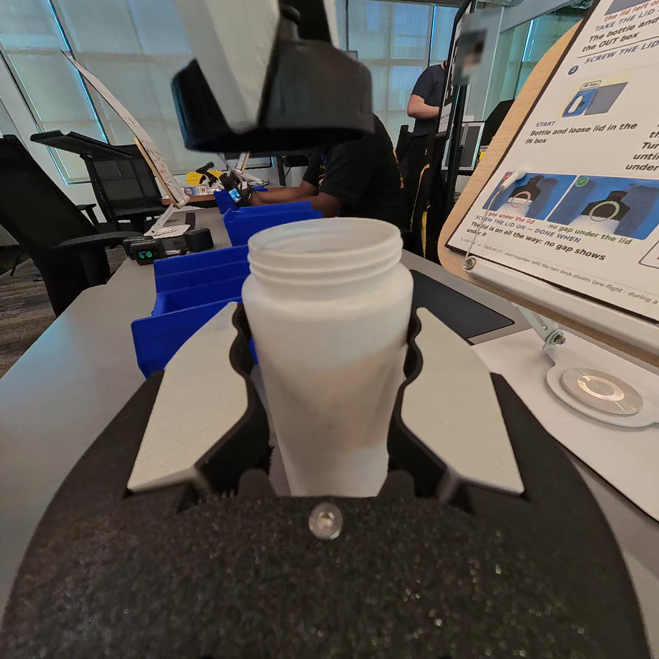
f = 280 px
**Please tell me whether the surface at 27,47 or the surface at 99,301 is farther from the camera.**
In terms of distance to the camera, between the surface at 27,47 and the surface at 99,301 the larger belongs to the surface at 27,47.

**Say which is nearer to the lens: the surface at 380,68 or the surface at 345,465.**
Between the surface at 380,68 and the surface at 345,465, the lens is nearest to the surface at 345,465.

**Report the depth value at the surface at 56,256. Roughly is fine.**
The camera sees the surface at 56,256 at a depth of 0.9 m.

